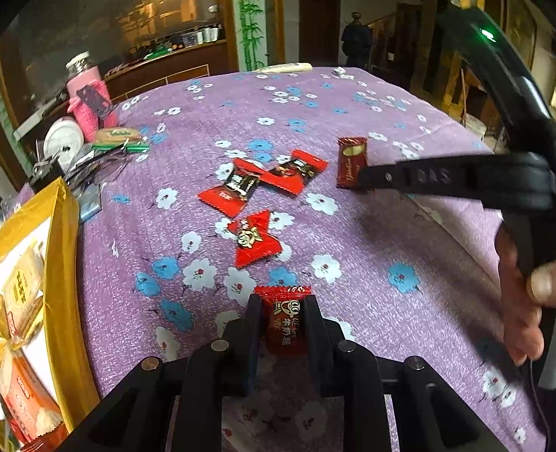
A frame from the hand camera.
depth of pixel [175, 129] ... 29.0 centimeters.
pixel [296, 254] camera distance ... 15.5 centimeters.
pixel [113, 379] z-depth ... 9.4 centimeters.
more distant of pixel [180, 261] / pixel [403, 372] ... Pixel [180, 261].
